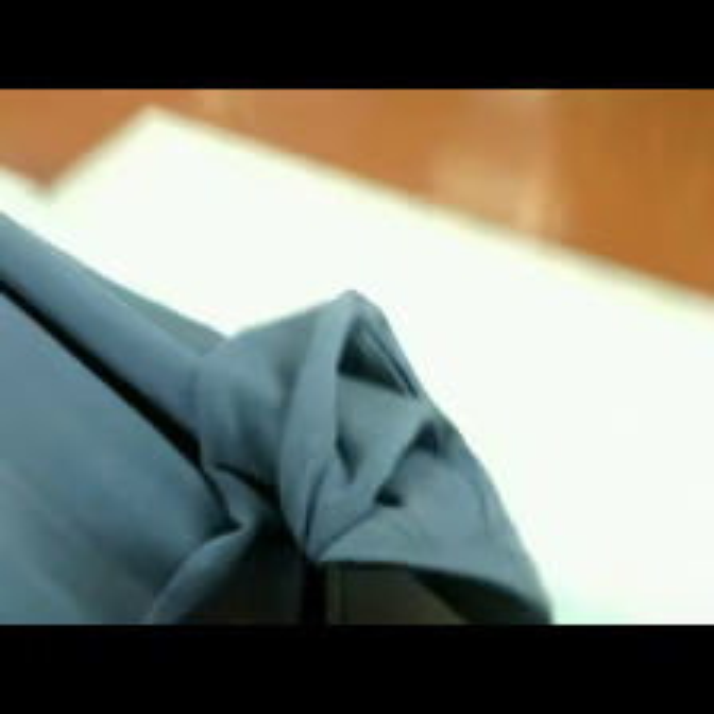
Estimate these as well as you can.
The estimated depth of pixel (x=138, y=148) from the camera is 91.4 centimetres.
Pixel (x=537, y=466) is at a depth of 65.8 centimetres.
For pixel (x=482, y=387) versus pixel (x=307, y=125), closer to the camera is pixel (x=482, y=387).
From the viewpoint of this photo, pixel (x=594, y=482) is 64.8 centimetres away.
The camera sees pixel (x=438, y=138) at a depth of 86.0 centimetres.
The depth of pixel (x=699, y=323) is 70.6 centimetres.
